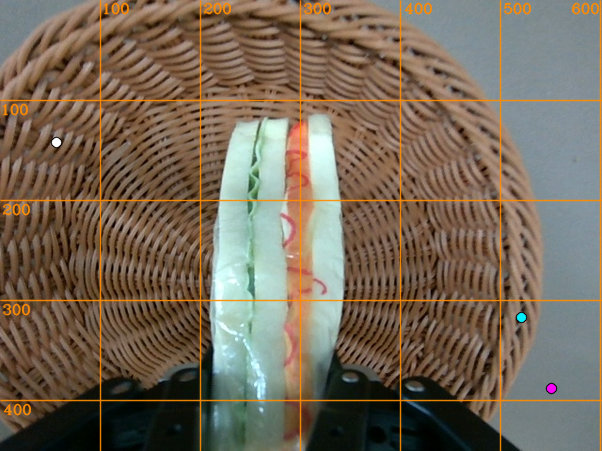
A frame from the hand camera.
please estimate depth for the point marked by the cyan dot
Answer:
18.1 centimetres
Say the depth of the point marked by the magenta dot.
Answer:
25.6 centimetres
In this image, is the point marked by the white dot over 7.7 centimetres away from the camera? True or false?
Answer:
true
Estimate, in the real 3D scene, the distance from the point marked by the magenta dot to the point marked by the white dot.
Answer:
34.6 centimetres
